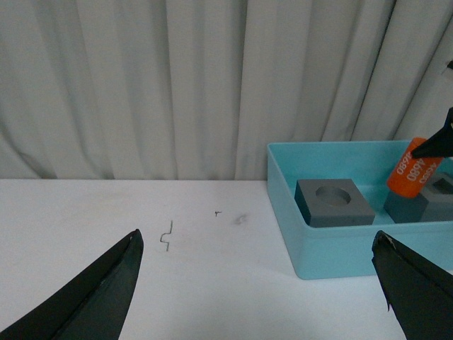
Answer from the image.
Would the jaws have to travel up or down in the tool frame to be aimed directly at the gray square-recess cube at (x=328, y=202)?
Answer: down
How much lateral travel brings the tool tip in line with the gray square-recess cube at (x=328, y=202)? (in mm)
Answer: 145mm to the right
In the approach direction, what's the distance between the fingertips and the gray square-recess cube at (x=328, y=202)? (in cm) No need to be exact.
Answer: 27cm
